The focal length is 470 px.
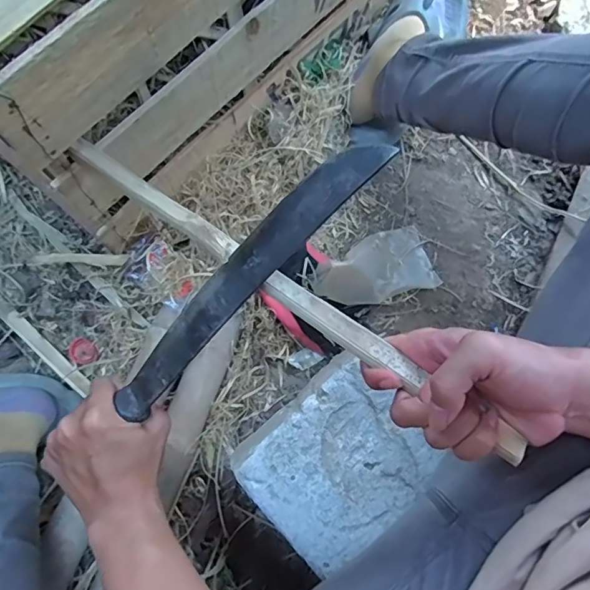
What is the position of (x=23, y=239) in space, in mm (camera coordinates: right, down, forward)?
(-356, -73, 612)

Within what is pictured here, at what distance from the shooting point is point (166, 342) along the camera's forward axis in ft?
1.232

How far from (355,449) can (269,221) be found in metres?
0.271

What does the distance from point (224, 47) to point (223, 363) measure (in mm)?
344

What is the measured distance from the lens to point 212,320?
0.351 meters

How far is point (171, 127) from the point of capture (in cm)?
47.2

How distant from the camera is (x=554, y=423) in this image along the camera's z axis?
0.943 ft

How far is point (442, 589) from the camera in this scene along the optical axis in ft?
1.033

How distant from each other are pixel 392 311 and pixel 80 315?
0.408 m

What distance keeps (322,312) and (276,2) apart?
332mm

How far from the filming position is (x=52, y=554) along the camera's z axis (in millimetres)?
483

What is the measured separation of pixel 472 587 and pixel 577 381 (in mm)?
156

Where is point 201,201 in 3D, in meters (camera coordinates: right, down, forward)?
(-0.119, -0.119, 0.593)

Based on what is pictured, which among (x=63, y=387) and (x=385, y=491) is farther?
(x=63, y=387)

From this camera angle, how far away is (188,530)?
55.1 cm

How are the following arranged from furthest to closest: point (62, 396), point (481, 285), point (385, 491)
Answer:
point (481, 285)
point (62, 396)
point (385, 491)

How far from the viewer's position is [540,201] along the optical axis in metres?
0.676

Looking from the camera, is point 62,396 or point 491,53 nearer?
point 491,53

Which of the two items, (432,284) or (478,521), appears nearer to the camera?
(478,521)

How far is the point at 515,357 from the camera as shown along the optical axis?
0.260 metres

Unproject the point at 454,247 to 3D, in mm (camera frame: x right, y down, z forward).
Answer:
(223, -66, 650)

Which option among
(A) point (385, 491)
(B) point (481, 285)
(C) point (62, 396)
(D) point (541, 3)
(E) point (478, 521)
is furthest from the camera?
(D) point (541, 3)

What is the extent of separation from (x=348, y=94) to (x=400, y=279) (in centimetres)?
25.5
